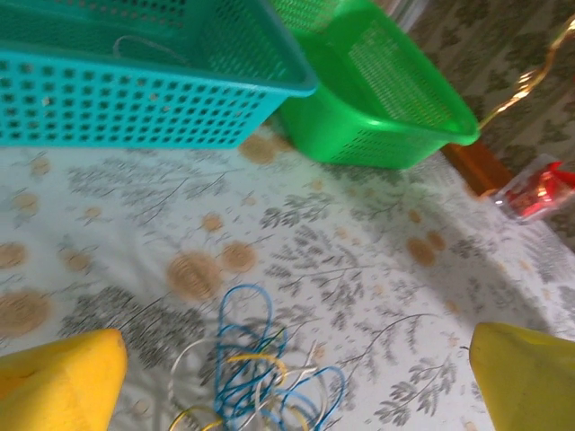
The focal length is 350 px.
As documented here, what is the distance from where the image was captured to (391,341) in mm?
305

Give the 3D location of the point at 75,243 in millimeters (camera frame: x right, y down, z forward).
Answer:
(-148, 19, 239)

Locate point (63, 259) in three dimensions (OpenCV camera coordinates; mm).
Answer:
(-151, 29, 230)

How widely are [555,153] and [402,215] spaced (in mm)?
404

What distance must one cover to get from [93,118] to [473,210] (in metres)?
0.492

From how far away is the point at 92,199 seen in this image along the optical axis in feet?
0.866

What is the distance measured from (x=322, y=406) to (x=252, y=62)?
1.055 ft

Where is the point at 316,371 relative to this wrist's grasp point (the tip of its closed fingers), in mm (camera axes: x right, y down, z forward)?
(18, 81, 166)

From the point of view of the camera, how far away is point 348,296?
31.4 centimetres

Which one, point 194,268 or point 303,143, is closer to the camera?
point 194,268

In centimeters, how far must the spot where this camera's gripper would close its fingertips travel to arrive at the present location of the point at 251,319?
17.7

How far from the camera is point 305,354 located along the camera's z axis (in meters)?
0.264

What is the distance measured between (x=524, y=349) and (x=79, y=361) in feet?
0.317

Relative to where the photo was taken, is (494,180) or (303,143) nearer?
(303,143)

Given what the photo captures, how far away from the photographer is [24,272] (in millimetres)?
215

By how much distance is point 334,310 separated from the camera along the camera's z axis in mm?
300

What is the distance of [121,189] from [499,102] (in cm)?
69.7

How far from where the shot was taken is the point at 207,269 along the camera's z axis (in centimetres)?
27.1

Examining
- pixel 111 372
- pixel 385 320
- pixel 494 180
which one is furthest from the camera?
pixel 494 180

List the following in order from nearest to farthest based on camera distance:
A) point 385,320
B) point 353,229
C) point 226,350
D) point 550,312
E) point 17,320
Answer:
point 17,320 → point 226,350 → point 385,320 → point 353,229 → point 550,312

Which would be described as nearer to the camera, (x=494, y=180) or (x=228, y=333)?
(x=228, y=333)

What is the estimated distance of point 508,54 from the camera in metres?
0.646

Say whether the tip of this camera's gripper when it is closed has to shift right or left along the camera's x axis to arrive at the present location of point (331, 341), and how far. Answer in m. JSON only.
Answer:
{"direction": "right", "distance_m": 0.031}

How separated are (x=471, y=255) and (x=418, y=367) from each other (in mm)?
200

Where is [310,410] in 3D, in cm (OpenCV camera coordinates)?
(1.4, 13.4, 24.0)

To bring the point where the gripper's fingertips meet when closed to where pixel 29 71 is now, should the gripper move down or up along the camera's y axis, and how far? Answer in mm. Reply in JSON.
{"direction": "up", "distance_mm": 118}

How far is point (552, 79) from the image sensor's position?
60.3 cm
